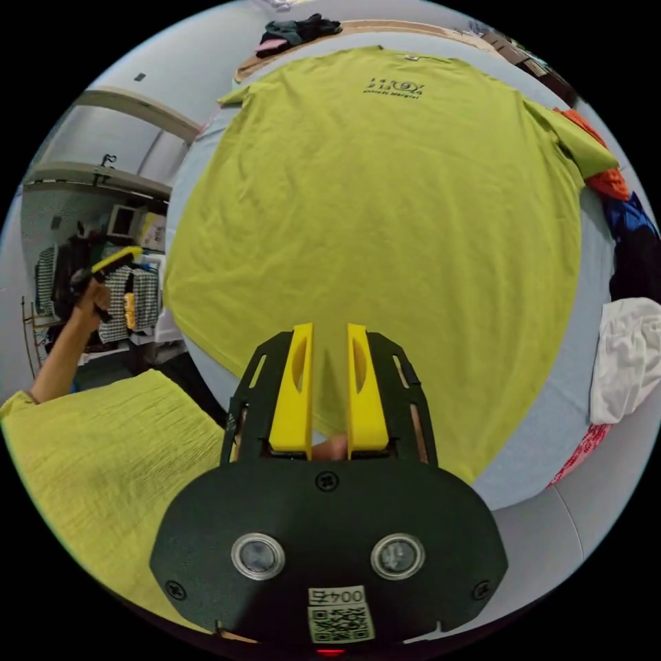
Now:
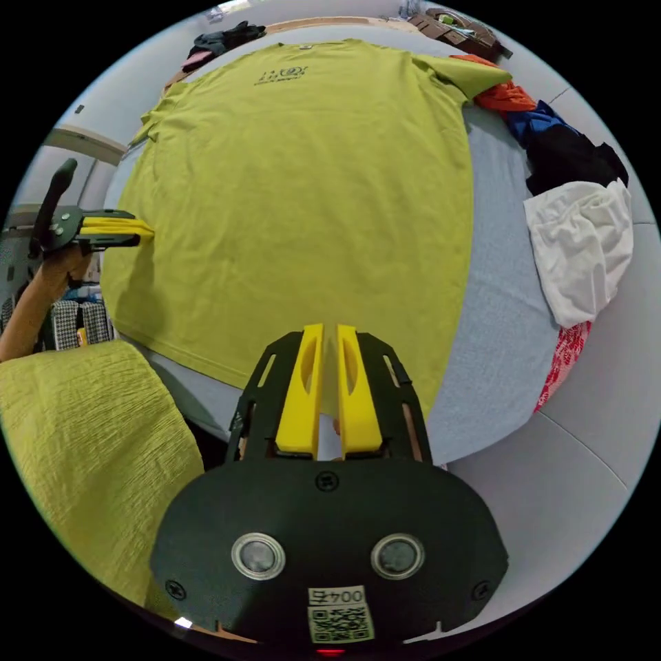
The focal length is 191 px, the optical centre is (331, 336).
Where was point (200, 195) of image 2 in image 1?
[291, 195]
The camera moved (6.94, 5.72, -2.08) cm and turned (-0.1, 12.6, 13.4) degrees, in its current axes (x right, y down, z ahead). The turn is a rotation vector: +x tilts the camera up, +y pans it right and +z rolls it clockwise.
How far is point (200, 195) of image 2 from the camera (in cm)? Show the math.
Match in image 1: (291, 195)
Lens distortion: too large to triangulate
Depth by eye ~ 21.2 cm
